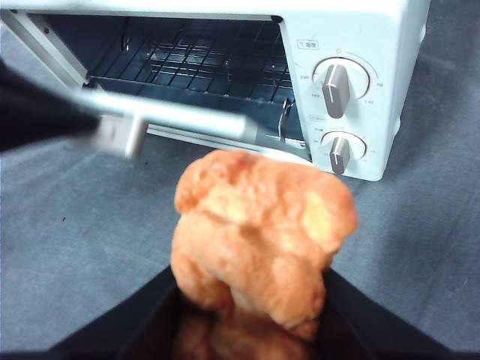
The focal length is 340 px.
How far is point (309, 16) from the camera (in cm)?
19.0
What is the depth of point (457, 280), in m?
0.28
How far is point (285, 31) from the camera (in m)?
0.20
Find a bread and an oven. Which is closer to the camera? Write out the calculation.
Bread: at (263, 226), depth ≈ 9.3 cm
Oven: at (359, 30), depth ≈ 18.3 cm
Compare the depths: 9.3 < 18.3
Answer: bread
